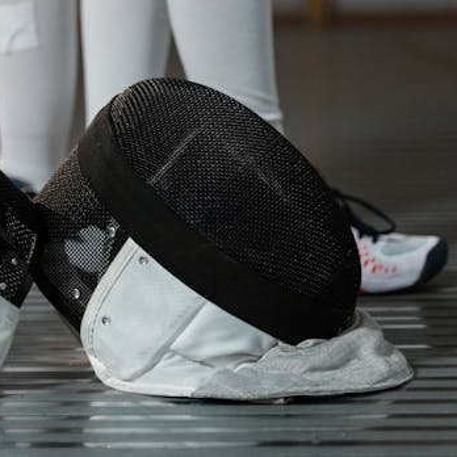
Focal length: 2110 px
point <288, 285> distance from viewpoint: 1.82 metres
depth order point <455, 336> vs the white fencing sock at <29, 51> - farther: the white fencing sock at <29, 51>
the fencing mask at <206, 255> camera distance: 1.80 metres
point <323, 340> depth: 1.83 metres
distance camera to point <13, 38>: 2.36 metres
